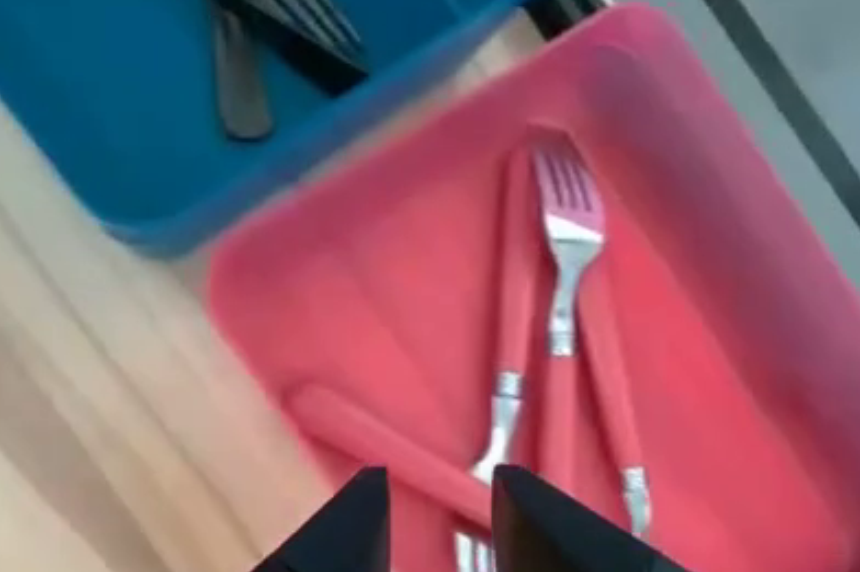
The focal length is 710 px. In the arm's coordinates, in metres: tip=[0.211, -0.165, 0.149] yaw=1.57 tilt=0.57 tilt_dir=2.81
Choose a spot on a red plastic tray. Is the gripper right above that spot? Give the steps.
Red plastic tray: at (828, 509)
Where the gripper would land: (325, 492)
Gap right in the picture ~ 0.220 m
Gap up in the picture ~ -0.008 m
Picture right, in the arm's axes = (cos(yaw), sin(yaw)) = (cos(1.57), sin(1.57)) = (0.001, 1.000)
Picture up, in the arm's axes = (-sin(yaw), cos(yaw)) = (-1.000, 0.001)
Move = gap right * picture right + gap up * picture up = 0.220 * (0.001, 1.000) + (-0.008) * (-1.000, 0.001) = (0.008, 0.220) m
Goal = tip + move = (0.211, -0.165) + (0.008, 0.220) = (0.219, 0.055) m
Distance to move = sqrt(0.008**2 + 0.220**2) = 0.220 m
Lined up (within 0.02 m)? 0.220 >= 0.02, so no
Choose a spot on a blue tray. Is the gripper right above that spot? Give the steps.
Blue tray: at (86, 40)
Where the gripper would land: (325, 492)
Gap right in the picture ~ -0.093 m
Gap up in the picture ~ 0.168 m
Picture right, in the arm's axes = (cos(yaw), sin(yaw)) = (cos(1.57), sin(1.57)) = (0.001, 1.000)
Picture up, in the arm's axes = (-sin(yaw), cos(yaw)) = (-1.000, 0.001)
Move = gap right * picture right + gap up * picture up = -0.093 * (0.001, 1.000) + 0.168 * (-1.000, 0.001) = (-0.168, -0.093) m
Goal = tip + move = (0.211, -0.165) + (-0.168, -0.093) = (0.043, -0.258) m
Distance to move = sqrt((-0.168)**2 + (-0.093)**2) = 0.192 m
Lined up (within 0.02 m)? 0.192 >= 0.02, so no
